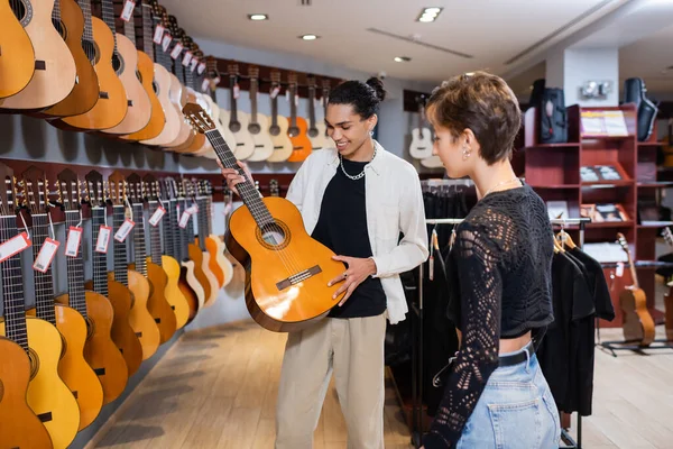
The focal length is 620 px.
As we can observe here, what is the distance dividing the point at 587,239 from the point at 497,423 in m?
5.56

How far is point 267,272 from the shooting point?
6.48 ft

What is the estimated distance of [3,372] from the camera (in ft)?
5.86

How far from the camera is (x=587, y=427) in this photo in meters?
3.34

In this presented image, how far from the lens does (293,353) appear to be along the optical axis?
2037mm

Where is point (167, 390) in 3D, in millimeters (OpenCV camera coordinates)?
(-1074, 1052, 3951)

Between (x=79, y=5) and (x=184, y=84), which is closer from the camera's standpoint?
(x=79, y=5)

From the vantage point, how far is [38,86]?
1.88m

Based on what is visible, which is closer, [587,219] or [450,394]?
[450,394]

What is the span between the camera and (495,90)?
116 cm

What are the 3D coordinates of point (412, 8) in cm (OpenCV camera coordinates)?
(60, -171, 492)

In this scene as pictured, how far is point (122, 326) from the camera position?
286cm

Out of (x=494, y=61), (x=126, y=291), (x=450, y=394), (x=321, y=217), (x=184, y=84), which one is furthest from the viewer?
(x=494, y=61)

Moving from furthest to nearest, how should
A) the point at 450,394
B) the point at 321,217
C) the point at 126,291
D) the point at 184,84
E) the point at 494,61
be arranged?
the point at 494,61 → the point at 184,84 → the point at 126,291 → the point at 321,217 → the point at 450,394

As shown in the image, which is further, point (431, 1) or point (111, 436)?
point (431, 1)

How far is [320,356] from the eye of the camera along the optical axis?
202 cm

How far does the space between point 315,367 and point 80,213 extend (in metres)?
1.32

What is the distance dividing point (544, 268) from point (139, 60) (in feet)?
8.43

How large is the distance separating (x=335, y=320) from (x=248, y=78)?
4.41 metres

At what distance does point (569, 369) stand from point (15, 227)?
237cm

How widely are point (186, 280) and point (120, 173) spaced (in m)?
0.98

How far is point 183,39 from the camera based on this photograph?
14.8 ft

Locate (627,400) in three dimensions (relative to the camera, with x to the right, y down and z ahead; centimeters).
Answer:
(177, 107, 378)
